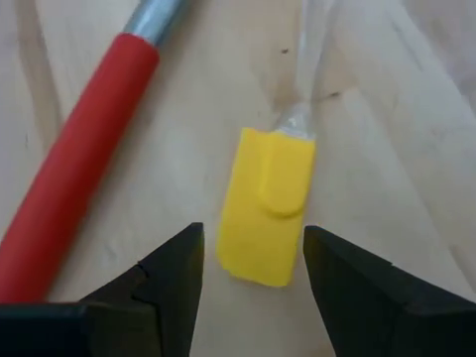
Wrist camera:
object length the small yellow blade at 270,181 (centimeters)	6.1
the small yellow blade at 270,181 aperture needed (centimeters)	3.1
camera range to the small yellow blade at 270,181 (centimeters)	13.0
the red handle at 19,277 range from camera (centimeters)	10.8
